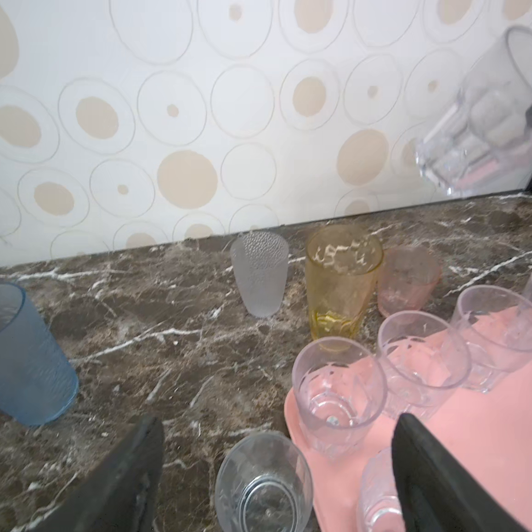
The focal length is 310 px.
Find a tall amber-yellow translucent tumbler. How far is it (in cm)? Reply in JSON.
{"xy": [345, 253], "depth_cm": 36.7}
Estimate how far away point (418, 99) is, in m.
0.556
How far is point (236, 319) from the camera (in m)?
0.447
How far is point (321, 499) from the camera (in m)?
0.287
